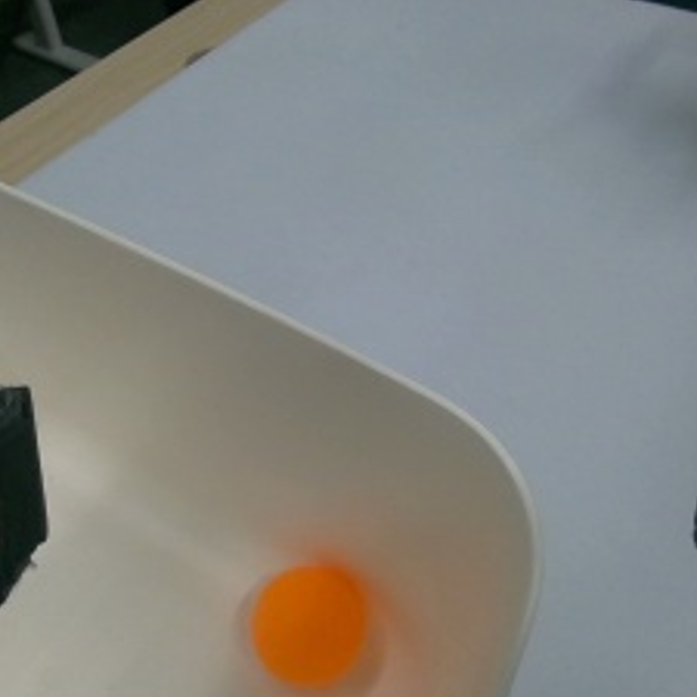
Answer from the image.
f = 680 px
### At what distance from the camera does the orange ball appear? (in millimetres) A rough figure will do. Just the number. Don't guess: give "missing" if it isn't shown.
235

